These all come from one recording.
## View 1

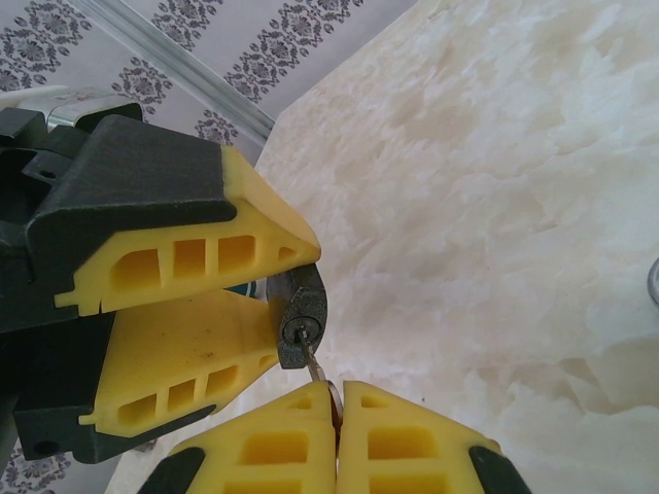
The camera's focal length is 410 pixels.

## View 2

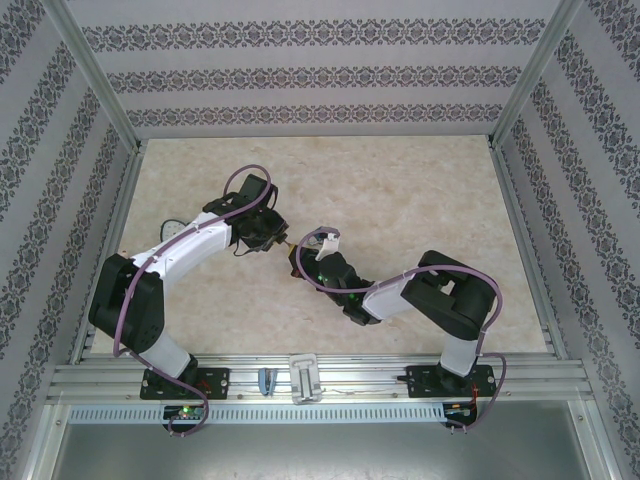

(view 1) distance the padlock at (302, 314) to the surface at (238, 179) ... 0.040 m
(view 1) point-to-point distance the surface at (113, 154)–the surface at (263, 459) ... 0.073 m
